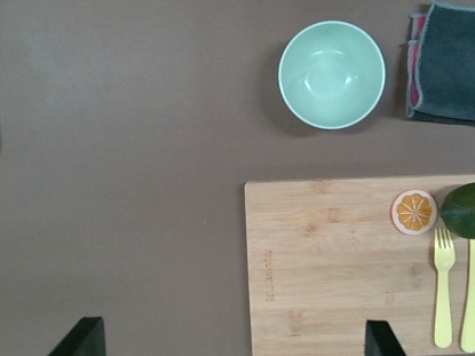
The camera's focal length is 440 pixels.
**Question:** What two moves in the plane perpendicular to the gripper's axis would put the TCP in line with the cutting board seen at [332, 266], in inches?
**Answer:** Shift 3.8 in to the right and 4.3 in down.

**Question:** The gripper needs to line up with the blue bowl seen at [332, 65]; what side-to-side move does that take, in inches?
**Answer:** About 3.6 in to the right.

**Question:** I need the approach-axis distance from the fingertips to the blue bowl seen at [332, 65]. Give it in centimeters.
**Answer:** 38.9 cm or so.

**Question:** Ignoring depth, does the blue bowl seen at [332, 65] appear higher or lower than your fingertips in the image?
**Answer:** In the image, the blue bowl seen at [332, 65] appears higher than the fingertips.

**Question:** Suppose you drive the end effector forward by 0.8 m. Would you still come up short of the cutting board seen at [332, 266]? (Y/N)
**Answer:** N

